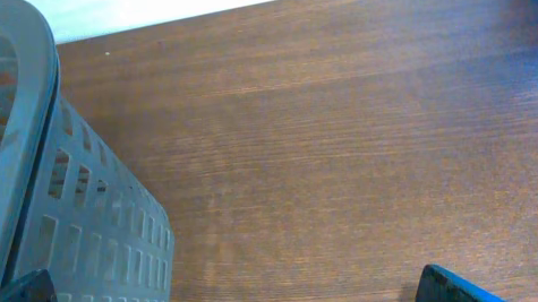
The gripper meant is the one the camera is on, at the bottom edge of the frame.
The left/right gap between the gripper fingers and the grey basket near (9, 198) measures 8.8 centimetres left.
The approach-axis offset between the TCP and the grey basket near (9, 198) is 4.9 centimetres.
